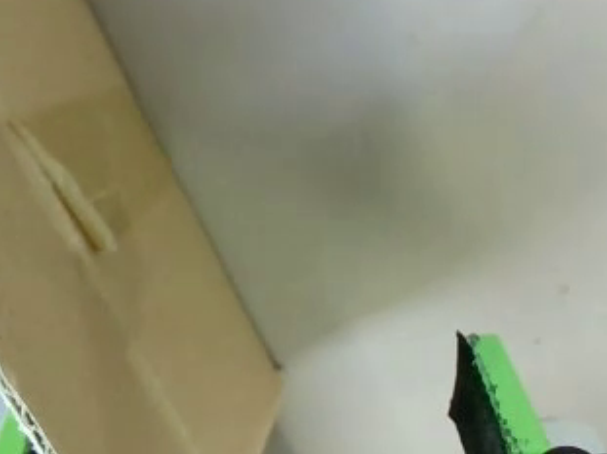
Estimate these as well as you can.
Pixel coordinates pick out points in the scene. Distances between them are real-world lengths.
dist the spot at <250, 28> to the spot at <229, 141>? Close to 4.7 cm.
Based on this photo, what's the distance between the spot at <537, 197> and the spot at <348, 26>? About 10.1 cm, straight-line.
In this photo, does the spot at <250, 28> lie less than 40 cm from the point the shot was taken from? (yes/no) yes
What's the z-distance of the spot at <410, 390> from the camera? Approximately 30.8 cm.
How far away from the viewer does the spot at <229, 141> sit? 28.9 cm from the camera.
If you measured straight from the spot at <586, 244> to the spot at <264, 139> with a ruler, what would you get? 13.9 cm
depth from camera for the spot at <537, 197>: Maybe 27.5 cm.
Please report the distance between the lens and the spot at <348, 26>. It's roughly 26.7 cm from the lens.
